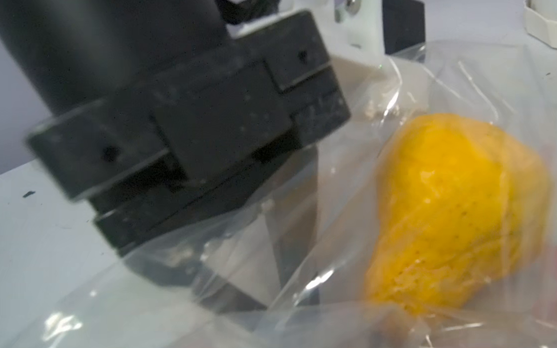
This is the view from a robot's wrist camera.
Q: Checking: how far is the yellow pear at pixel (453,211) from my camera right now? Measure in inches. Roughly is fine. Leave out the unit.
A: 4
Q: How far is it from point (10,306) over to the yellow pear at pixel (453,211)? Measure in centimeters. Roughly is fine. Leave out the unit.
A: 26
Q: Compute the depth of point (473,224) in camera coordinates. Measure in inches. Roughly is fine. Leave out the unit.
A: 4
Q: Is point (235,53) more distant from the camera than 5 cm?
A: yes
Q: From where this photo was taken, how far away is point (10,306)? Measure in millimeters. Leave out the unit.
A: 225
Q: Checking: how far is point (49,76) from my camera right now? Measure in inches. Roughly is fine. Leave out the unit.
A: 4
